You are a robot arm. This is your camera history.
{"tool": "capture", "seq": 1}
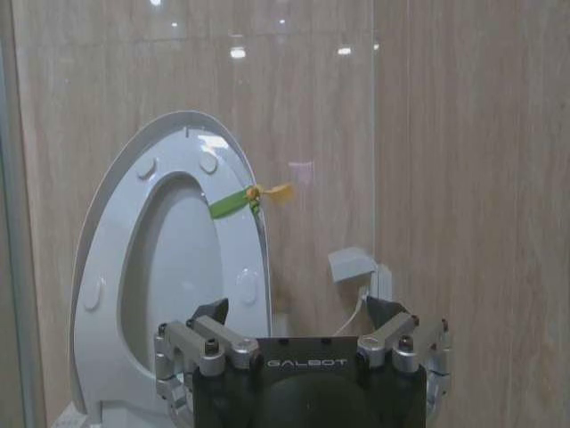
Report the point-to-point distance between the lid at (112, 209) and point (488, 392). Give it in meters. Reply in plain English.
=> The lid at (112, 209) and point (488, 392) sit about 0.674 metres from each other.
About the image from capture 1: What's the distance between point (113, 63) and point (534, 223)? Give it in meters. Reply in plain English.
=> In the real scene, point (113, 63) and point (534, 223) are separated by 1.001 metres, point to point.
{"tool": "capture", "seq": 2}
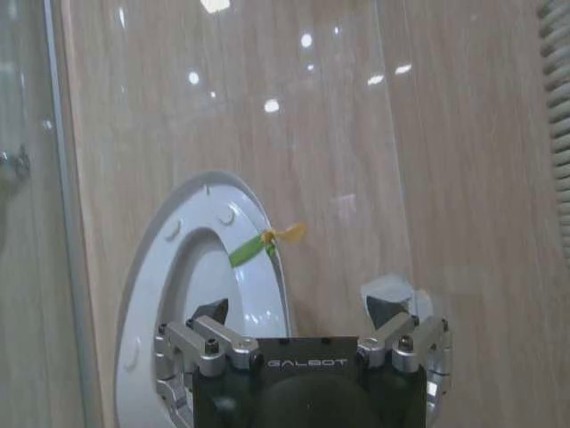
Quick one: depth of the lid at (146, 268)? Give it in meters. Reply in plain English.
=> The depth of the lid at (146, 268) is 0.641 metres.
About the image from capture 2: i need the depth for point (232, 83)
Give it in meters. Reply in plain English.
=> Point (232, 83) appears at a camera distance of 0.907 metres.
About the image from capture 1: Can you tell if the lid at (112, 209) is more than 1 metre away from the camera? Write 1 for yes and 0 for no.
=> 0
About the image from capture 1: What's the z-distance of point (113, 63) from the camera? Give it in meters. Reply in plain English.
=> Along the camera's viewing axis, point (113, 63) is 0.844 metres out.
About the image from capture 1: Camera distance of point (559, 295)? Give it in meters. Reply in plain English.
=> Along the camera's viewing axis, point (559, 295) is 0.268 metres out.
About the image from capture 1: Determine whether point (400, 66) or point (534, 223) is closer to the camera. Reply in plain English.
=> When point (400, 66) and point (534, 223) are compared by distance to the camera, the closer is point (534, 223).
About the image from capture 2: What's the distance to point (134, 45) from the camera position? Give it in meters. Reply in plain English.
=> Point (134, 45) has a depth from the camera of 0.991 metres.
